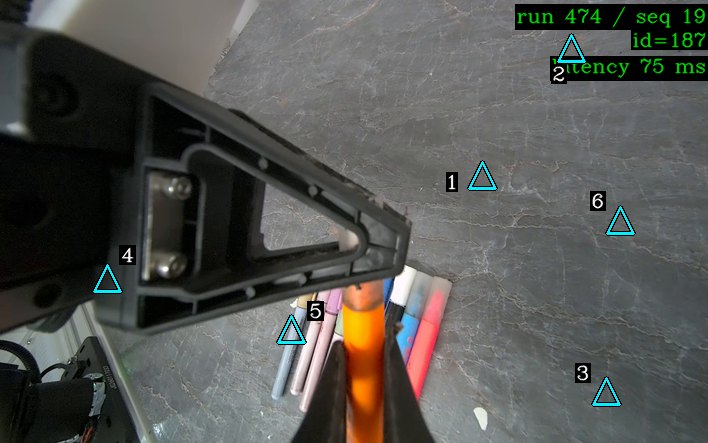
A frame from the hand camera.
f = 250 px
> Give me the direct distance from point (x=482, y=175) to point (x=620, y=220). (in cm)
roughly 10.1 cm
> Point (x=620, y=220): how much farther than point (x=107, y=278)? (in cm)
roughly 11.2 cm
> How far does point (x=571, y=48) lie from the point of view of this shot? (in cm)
roughly 24.6 cm
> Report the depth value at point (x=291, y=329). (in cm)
roughly 25.2 cm
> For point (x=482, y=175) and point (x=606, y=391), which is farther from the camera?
point (x=482, y=175)
